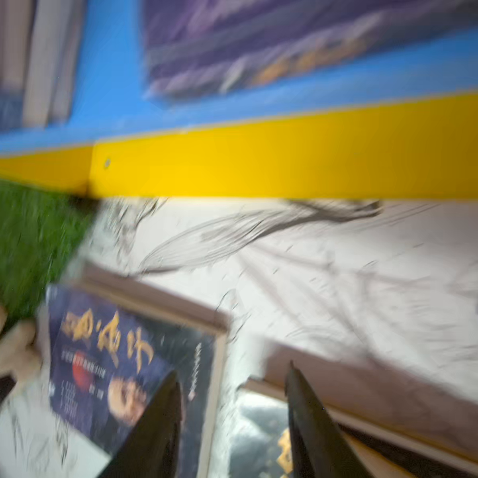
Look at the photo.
**What's the depth of the dark portrait book at (120,342) in this frame in mm? No need to be exact.**
Roughly 270 mm.

**Quick one: lateral offset from the jaws to the dark portrait book at (120,342) in mm? No need to be exact.**
Left: 109 mm.

